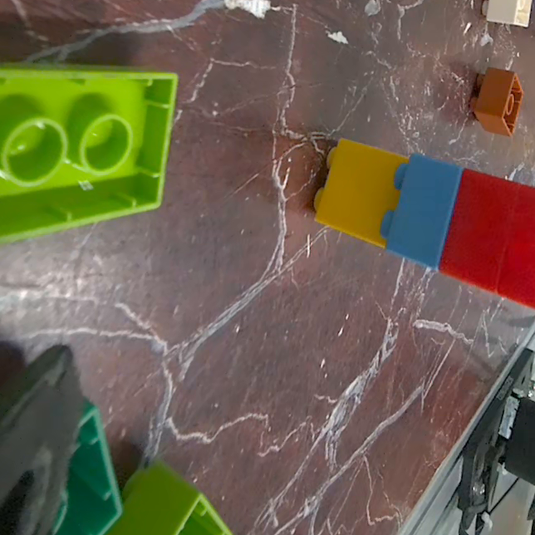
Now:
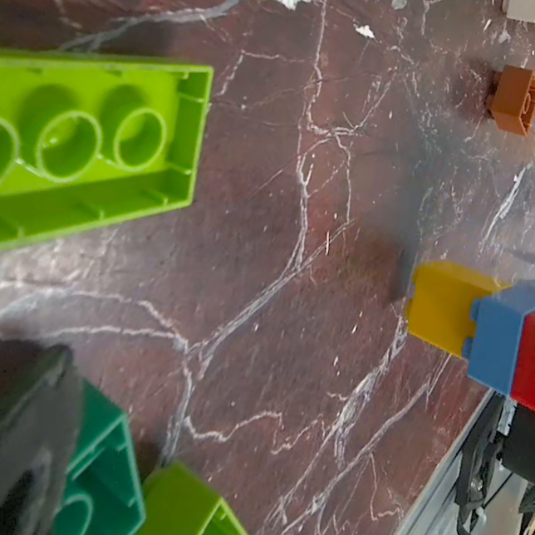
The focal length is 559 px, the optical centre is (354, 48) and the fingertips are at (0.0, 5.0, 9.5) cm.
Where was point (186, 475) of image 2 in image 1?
[169, 475]
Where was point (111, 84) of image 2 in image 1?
[76, 92]
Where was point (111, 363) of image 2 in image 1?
[89, 364]
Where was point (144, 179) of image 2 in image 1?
[113, 183]
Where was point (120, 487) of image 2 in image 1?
[96, 481]
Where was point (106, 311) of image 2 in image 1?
[82, 313]
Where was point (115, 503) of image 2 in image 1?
[92, 497]
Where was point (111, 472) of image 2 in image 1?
[87, 466]
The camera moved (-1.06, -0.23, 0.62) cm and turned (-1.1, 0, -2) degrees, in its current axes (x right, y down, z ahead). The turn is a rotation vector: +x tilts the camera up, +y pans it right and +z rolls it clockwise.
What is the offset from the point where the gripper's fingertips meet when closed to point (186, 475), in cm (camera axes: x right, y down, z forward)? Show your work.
In image 1: (169, 475)
Lens distortion: small
Without the rotation = (169, 475) rotated by (1.1, 0, 2) degrees = (157, 452)
Shift in x = 157 − 186 = -29 px
Pixels from centre = 157 − 354 = -197 px
Depth = (focal length × move right − pixels from centre × move ahead) / shift = (559 × (-1.06) − (-197) × 0.62) / (-29) = (-592.54 − (-122.14)) / (-29) = -470.4 / (-29) = 16.2 cm
Right of the camera ≈ -4.9 cm
Down from the camera ≈ 11.6 cm
Offset = (right, down, depth) − fingertips = (-4.9, 11.6, 16.2) − (0.0, 5.0, 9.5) = (-4.9, 6.6, 6.7) cm
If I closed now, would that point be between the fingertips? no
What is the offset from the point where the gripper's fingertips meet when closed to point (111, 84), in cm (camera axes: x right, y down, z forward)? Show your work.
In image 1: (76, 92)
Lens distortion: small
Without the rotation = (76, 92) rotated by (1.1, 0, 2) degrees = (75, 72)
Shift in x = 75 − 111 = -36 px
Pixels from centre = 75 − 354 = -279 px
Depth = (focal length × move right − pixels from centre × move ahead) / shift = (559 × (-1.06) − (-279) × 0.62) / (-36) = (-592.54 − (-172.98)) / (-36) = -419.56 / (-36) = 11.7 cm
Right of the camera = (x − centre x) × depth / focal length = (111 − 354) × 11.7 / 559 = -5.1 cm
Down from the camera = (y − centre y) × depth / focal length = (84 − 48) × 11.7 / 559 = 0.8 cm
Offset = (right, down, depth) − fingertips = (-5.1, 0.8, 11.7) − (0.0, 5.0, 9.5) = (-5.1, -4.2, 2.2) cm
If I closed now, would that point be between the fingertips? no
